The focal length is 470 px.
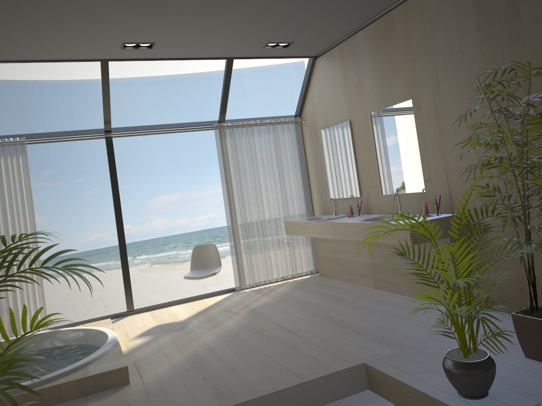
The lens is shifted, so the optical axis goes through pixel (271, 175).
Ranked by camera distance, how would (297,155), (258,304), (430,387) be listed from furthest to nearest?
1. (297,155)
2. (258,304)
3. (430,387)

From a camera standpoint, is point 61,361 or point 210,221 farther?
point 210,221

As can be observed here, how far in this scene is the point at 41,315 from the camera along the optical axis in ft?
16.1

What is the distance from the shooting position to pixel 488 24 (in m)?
3.48

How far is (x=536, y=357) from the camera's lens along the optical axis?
271 cm

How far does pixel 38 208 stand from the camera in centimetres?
1413

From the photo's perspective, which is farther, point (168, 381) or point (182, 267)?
point (182, 267)

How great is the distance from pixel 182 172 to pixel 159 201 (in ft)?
4.05

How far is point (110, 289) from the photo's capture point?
48.8ft

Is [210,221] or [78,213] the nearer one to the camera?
[78,213]

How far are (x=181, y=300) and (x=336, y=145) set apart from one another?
102 inches

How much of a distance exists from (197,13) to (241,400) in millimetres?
2981

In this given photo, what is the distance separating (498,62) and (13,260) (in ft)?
10.9

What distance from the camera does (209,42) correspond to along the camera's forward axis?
15.5 feet

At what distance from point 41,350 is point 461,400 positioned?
366 cm

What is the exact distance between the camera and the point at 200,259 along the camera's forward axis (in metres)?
5.41

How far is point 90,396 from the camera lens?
10.2 ft

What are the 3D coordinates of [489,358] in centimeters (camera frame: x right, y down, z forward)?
(111, 93, 238)

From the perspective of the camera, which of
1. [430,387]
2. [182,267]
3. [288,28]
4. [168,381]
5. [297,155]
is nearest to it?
[430,387]

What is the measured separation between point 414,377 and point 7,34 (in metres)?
3.96

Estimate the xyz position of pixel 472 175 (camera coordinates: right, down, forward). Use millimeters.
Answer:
(1621, 7, 3771)

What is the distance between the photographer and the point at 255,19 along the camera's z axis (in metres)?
4.29

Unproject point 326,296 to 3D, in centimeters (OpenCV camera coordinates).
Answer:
(58, 128, 494)
